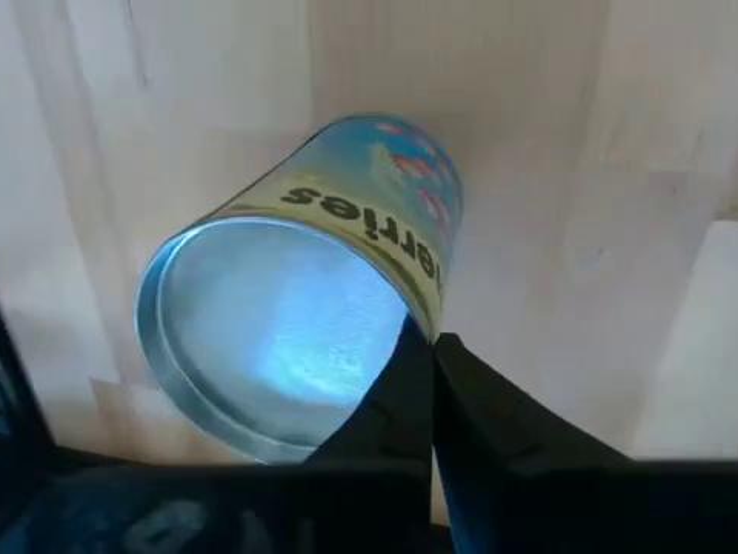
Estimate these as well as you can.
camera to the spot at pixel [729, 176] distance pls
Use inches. Around 5.9 in.
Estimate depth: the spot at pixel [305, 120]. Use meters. It's roughly 0.170 m from the lens.
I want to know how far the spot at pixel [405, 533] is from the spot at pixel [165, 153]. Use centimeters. Close to 18.5 cm.
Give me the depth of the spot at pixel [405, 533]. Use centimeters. Approximately 3.3 cm.
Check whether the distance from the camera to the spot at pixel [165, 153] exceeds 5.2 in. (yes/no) Yes.
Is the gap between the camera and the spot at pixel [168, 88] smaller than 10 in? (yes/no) Yes.
